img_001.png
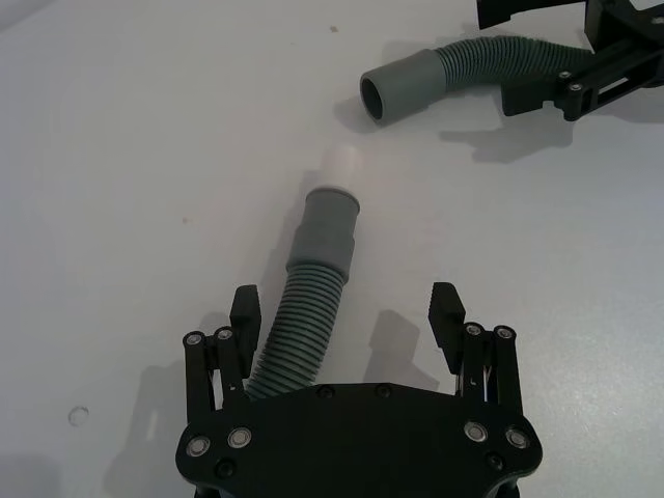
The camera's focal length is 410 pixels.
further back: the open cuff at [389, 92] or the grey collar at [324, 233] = The open cuff.
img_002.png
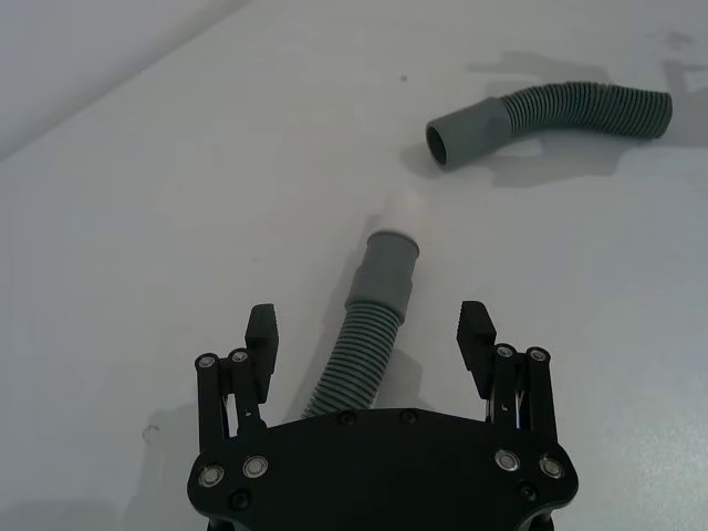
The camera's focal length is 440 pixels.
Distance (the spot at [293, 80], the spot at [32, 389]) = 9 inches.
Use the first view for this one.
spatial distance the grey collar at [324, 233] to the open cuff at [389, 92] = 4 inches.
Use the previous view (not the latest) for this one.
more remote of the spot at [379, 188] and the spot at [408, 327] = The spot at [379, 188].
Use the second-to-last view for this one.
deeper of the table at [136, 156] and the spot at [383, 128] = The spot at [383, 128].
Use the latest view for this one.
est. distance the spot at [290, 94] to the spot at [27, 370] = 8 inches.
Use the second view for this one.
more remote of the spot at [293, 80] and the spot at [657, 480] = The spot at [293, 80].
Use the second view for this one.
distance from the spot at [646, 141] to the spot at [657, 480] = 8 inches.
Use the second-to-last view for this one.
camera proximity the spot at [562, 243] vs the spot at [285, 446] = The spot at [285, 446].
